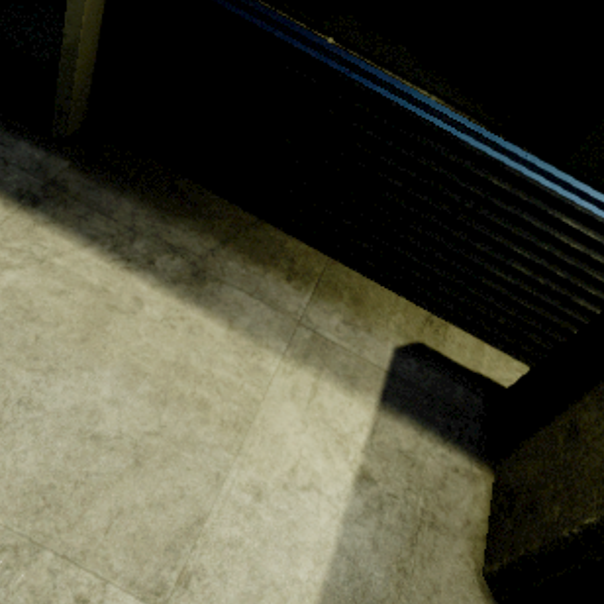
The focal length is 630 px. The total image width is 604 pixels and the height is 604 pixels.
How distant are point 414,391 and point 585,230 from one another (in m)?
1.02

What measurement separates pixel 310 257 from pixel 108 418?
1263 mm

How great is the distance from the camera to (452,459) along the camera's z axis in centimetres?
276

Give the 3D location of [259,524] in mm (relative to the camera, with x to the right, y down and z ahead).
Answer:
(-146, 763, 2318)

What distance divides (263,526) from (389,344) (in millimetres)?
1051

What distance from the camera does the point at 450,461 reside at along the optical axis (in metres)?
2.76

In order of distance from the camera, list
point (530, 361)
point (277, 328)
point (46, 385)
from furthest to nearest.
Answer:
point (530, 361), point (277, 328), point (46, 385)

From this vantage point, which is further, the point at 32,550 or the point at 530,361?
the point at 530,361

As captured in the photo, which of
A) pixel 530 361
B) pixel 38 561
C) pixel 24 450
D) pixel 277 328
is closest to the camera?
pixel 38 561

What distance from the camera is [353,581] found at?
7.65 ft

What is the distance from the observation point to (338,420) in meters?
2.67

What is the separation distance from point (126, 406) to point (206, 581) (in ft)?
2.13

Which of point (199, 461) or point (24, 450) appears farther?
point (199, 461)

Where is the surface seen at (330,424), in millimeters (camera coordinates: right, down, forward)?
(117, 484, 2644)

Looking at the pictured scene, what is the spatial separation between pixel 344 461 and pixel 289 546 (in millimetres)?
400

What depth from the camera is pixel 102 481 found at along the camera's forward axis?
2204 millimetres

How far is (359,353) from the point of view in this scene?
2904mm

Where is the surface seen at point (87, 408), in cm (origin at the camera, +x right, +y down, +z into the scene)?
(-77, 37, 231)

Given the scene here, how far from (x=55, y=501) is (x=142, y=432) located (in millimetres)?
352

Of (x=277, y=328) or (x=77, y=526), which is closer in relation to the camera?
(x=77, y=526)

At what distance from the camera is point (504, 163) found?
2494mm

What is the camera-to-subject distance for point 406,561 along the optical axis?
2442 mm

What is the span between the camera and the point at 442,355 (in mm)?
3080
